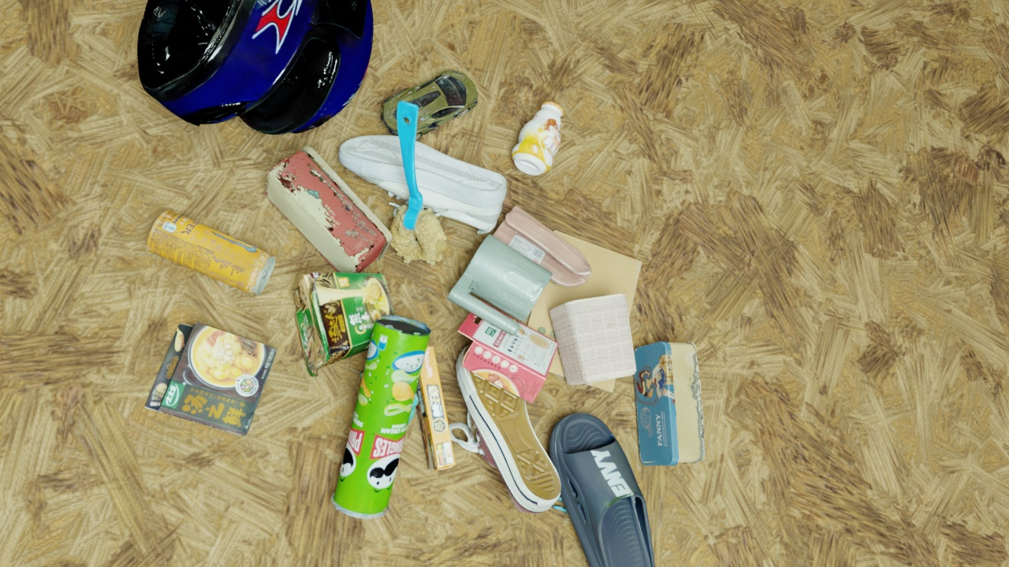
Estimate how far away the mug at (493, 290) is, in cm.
97.4
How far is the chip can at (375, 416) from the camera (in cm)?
87.3
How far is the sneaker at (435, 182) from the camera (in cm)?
100.6
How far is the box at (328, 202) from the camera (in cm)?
94.4
